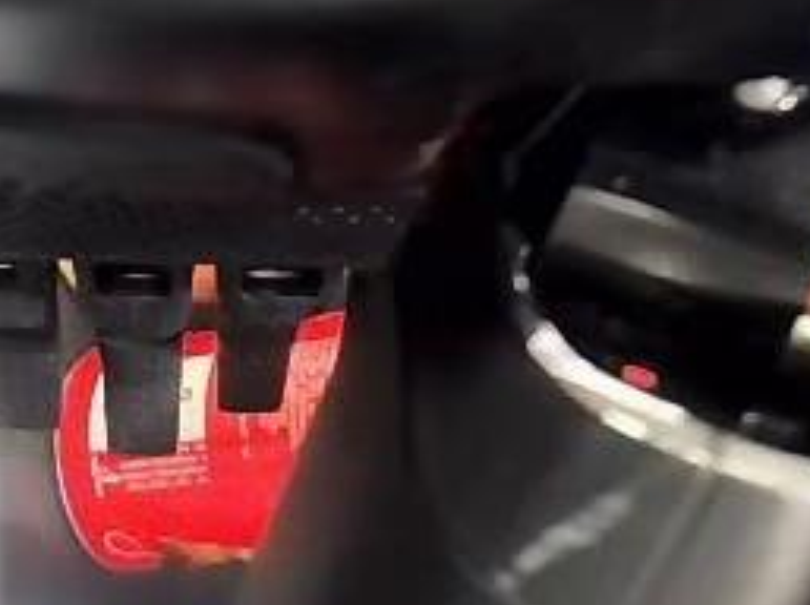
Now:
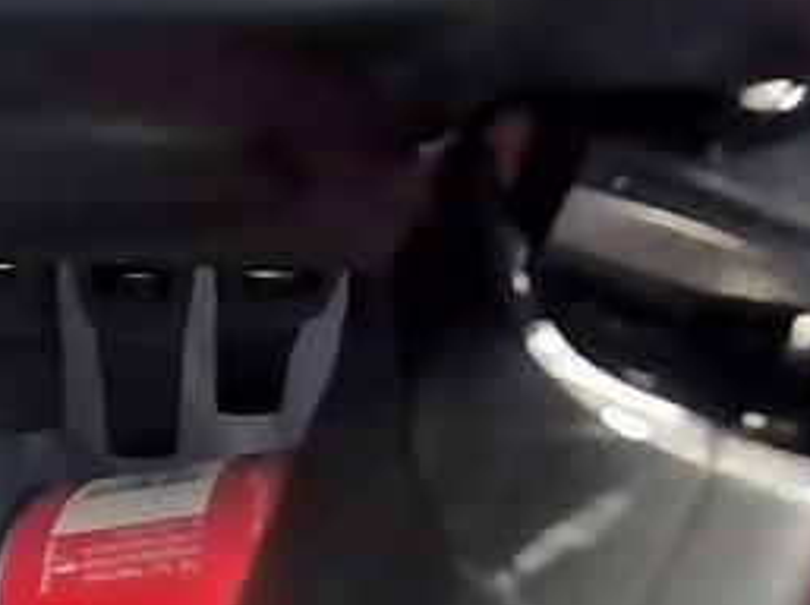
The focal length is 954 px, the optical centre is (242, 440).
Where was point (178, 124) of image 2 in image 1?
on the gripper
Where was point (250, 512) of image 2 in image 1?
out of view
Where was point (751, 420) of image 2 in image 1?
on the gripper
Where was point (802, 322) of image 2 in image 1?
on the gripper
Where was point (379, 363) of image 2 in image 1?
on the gripper
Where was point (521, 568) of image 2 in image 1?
on the gripper
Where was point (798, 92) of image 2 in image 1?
on the gripper
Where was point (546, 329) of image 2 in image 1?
on the gripper
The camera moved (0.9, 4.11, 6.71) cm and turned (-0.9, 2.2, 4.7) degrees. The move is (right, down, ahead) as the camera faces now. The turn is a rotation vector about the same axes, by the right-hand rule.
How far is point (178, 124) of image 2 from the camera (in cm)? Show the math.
Match in image 1: it moves with the camera, so can't triangulate
Estimated depth ≈ 6.2 cm
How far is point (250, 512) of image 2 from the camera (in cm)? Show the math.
Match in image 1: out of view, so can't triangulate
Estimated depth ≈ 16.9 cm
